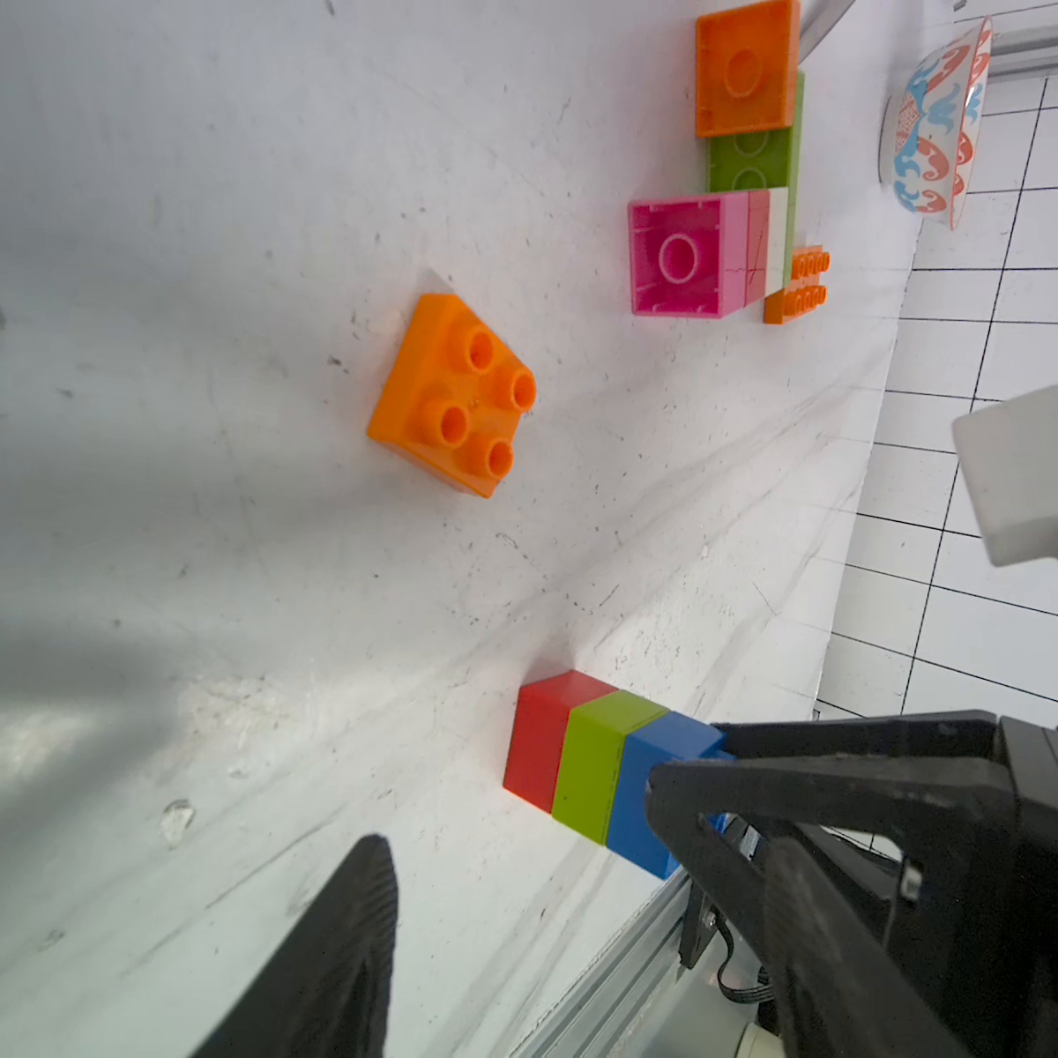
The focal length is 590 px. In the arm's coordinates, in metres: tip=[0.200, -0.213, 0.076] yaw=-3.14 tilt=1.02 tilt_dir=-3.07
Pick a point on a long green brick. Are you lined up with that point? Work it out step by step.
Long green brick: at (602, 721)
Where the gripper would land if lowered straight down: (341, 723)
Error right in the picture ≈ 0.060 m
Error up in the picture ≈ -0.029 m
Picture right, in the arm's axes = (cos(yaw), sin(yaw)) = (cos(-3.14), sin(-3.14)) = (-1.000, -0.002)
Picture up, in the arm's axes = (-sin(yaw), cos(yaw)) = (0.002, -1.000)
Move = error right × picture right + error up × picture up = 0.060 × (-1.000, -0.002) + (-0.029) × (0.002, -1.000) = (-0.060, 0.029) m
Goal = tip + move = (0.200, -0.213) + (-0.060, 0.029) = (0.140, -0.184) m
Length of the move = √((-0.060)² + 0.029²) = 0.067 m
Lined up (within 0.02 m)? 0.067 ≥ 0.02, so no
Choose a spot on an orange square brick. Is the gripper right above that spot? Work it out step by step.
Orange square brick: at (456, 402)
Where the gripper would land if lowered straight down: (341, 723)
Error right in the picture ≈ 0.029 m
Error up in the picture ≈ 0.059 m
Picture right, in the arm's axes = (cos(yaw), sin(yaw)) = (cos(-3.14), sin(-3.14)) = (-1.000, -0.002)
Picture up, in the arm's axes = (-sin(yaw), cos(yaw)) = (0.002, -1.000)
Move = error right × picture right + error up × picture up = 0.029 × (-1.000, -0.002) + 0.059 × (0.002, -1.000) = (-0.029, -0.059) m
Goal = tip + move = (0.200, -0.213) + (-0.029, -0.059) = (0.171, -0.272) m
Length of the move = √((-0.029)² + (-0.059)²) = 0.066 m
Lined up (within 0.02 m)? 0.066 ≥ 0.02, so no
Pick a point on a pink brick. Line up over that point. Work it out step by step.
Pink brick: at (691, 262)
Where the gripper would land if lowered straight down: (341, 723)
Error right in the picture ≈ 0.127 m
Error up in the picture ≈ 0.083 m
Picture right, in the arm's axes = (cos(yaw), sin(yaw)) = (cos(-3.14), sin(-3.14)) = (-1.000, -0.002)
Picture up, in the arm's axes = (-sin(yaw), cos(yaw)) = (0.002, -1.000)
Move = error right × picture right + error up × picture up = 0.127 × (-1.000, -0.002) + 0.083 × (0.002, -1.000) = (-0.127, -0.083) m
Goal = tip + move = (0.200, -0.213) + (-0.127, -0.083) = (0.073, -0.296) m
Length of the move = √((-0.127)² + (-0.083)²) = 0.152 m
Lined up before the move (within 0.02 m)? 0.152 ≥ 0.02, so no
